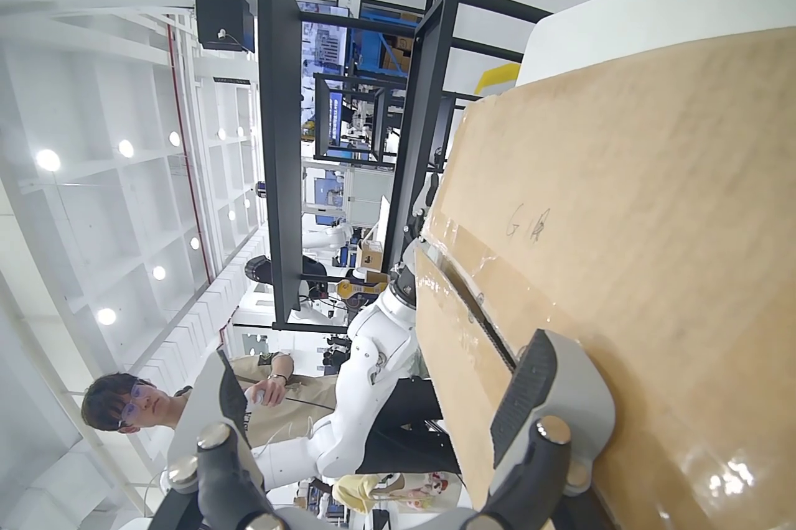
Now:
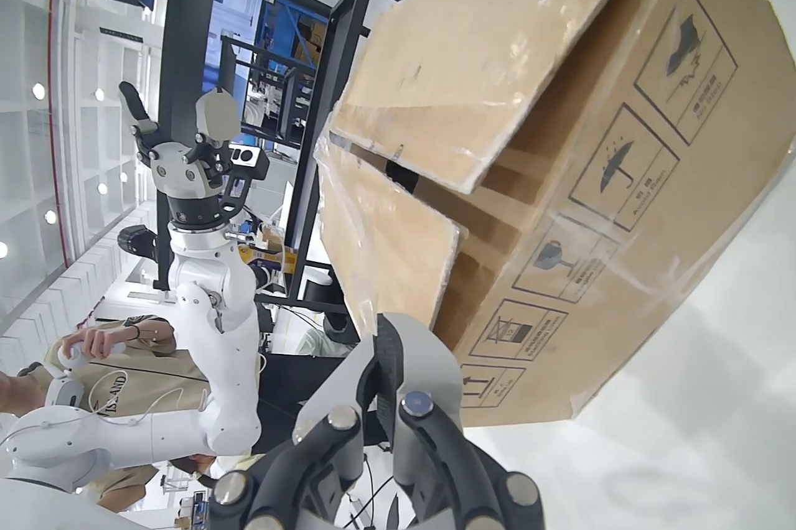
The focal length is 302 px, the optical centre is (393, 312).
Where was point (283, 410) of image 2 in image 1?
[382, 433]
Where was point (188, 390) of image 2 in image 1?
[302, 415]
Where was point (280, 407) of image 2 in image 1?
[380, 430]
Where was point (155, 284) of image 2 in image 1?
[273, 324]
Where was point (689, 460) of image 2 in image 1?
out of view
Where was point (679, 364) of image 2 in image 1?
out of view
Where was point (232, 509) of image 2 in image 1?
on the gripper
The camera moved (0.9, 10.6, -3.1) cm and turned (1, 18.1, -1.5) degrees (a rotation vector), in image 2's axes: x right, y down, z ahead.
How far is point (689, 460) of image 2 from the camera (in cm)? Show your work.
In image 1: out of view, so can't triangulate
Depth by eye ≈ 17.4 cm
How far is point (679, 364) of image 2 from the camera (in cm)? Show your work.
In image 1: out of view, so can't triangulate
Depth by eye ≈ 18.5 cm
